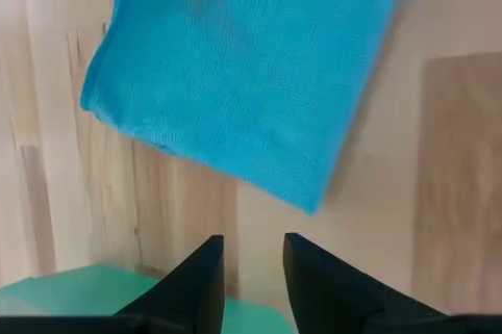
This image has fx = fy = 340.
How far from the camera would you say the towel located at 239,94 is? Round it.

17 cm.

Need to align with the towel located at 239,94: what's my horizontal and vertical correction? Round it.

0 cm to the left and 4 cm up.

